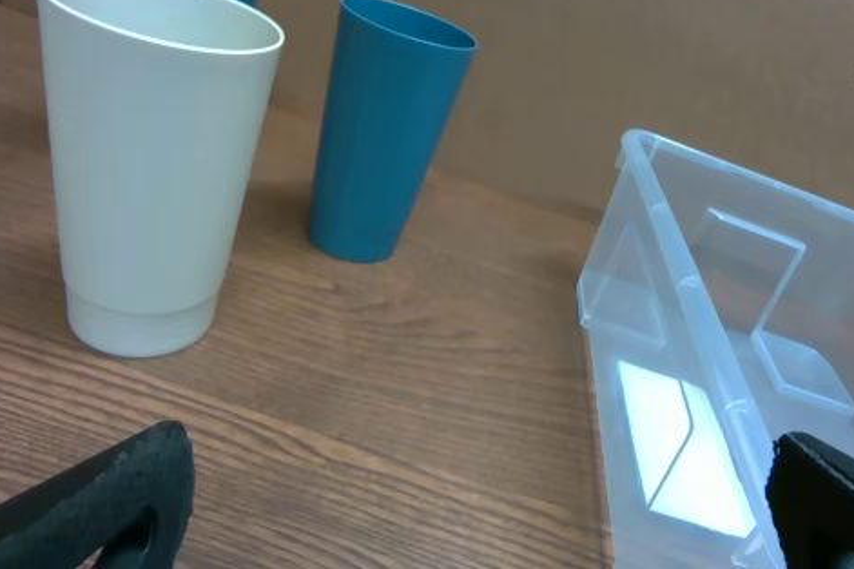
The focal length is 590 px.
The width across the blue cup seen at [401, 60] works out to 0.074 meters.
In camera coordinates, the blue cup seen at [401, 60] has a depth of 0.340 meters.
In camera coordinates, the container seen at [784, 318] has a depth of 0.514 meters.
